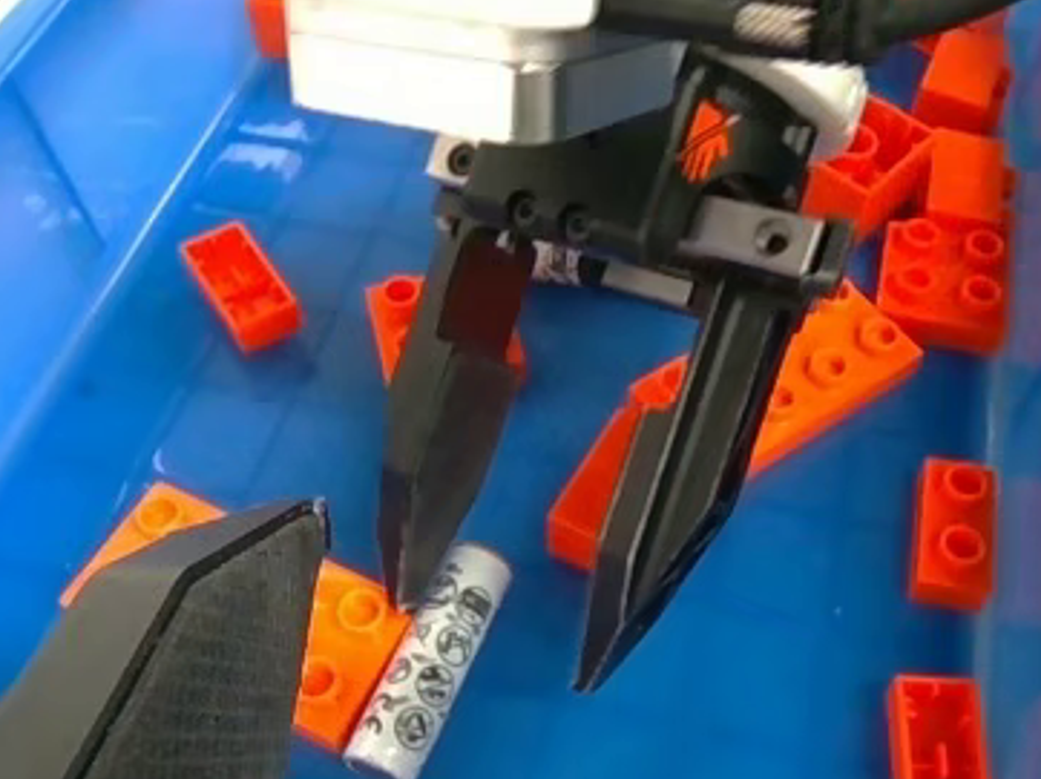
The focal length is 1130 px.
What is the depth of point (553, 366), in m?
0.256
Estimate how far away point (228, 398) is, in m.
0.250
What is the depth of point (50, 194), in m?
0.241
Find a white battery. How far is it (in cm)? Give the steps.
Location: (398, 728)
Edge pixels: (375, 775), (488, 549)
Size in pixels = sqrt((488 - 375)^2 + (775 - 549)^2) = 253 px
True size: about 4.7 cm
Distance from the camera = focal length * true size / size in pixels = 1130 * 4.7 / 253 = 21.0 cm
